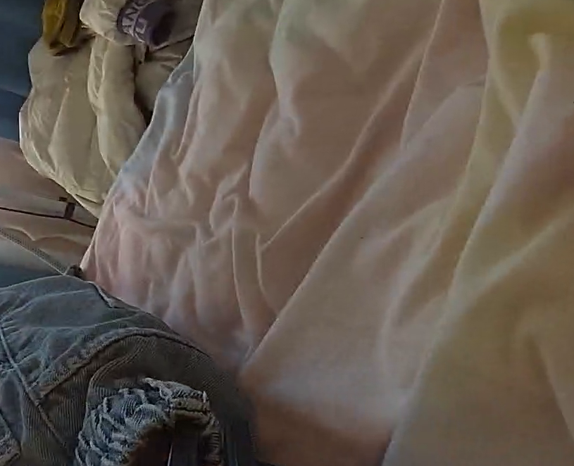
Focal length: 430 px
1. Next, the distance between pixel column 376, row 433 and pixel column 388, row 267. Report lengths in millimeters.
56mm.
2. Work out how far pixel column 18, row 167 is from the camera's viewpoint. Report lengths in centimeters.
120.0cm.
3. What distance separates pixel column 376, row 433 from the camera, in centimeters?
12.7cm.
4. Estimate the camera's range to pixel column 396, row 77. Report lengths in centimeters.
16.8cm.
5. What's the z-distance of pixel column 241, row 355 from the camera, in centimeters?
20.0cm.
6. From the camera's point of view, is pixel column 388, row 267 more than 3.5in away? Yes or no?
Yes.
